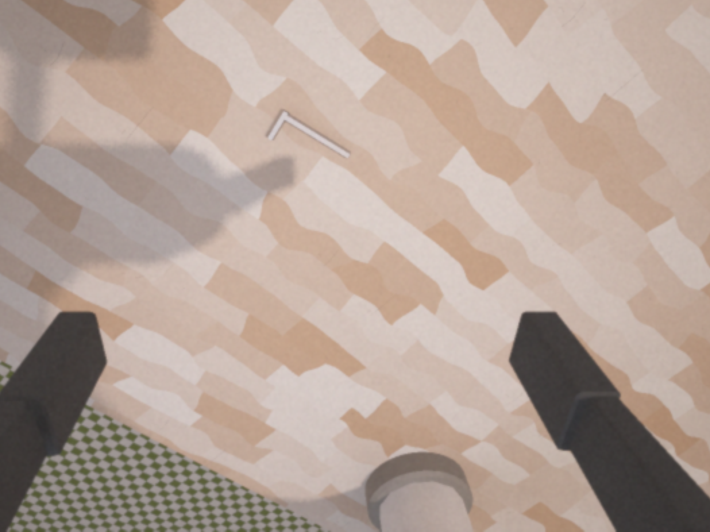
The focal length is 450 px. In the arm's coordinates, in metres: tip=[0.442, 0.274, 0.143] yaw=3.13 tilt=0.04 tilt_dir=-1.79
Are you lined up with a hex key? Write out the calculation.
Hex key: at (305, 130)
Going straight down, the gripper lands at: (302, 139)
Gap right in the image ~ 0.002 m
Gap up in the image ~ 0.007 m
Image right, in the arm's axes = (cos(yaw), sin(yaw)) = (cos(3.13), sin(3.13)) = (-1.000, 0.012)
Image up, in the arm's axes = (-sin(yaw), cos(yaw)) = (-0.012, -1.000)
Move = gap right * image right + gap up * image up = 0.002 * (-1.000, 0.012) + 0.007 * (-0.012, -1.000) = (-0.002, -0.007) m
New position = tip + move = (0.442, 0.274) + (-0.002, -0.007) = (0.440, 0.267) m
Distance to move = sqrt((-0.002)**2 + (-0.007)**2) = 0.007 m
Lined up (within 0.02 m)? 0.007 < 0.02, so yes
